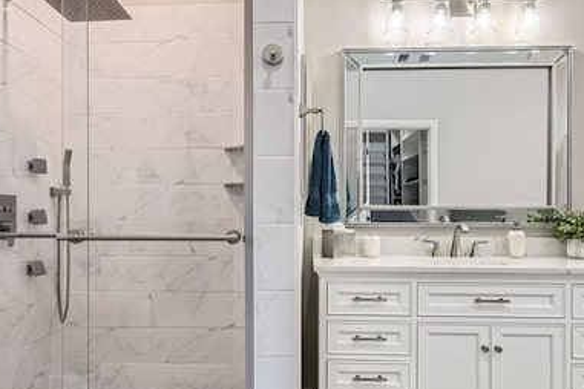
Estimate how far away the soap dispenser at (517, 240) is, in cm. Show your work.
Opposite edges: (516, 221), (515, 258)
Real size ≈ 19.6 cm
Size in pixels = √((516 − 515)² + (258 − 221)²) = 37 px
Focal length ≈ 500 px
Depth = focal length × real size / size in pixels = 500 × 19.6 / 37 = 264.9 cm
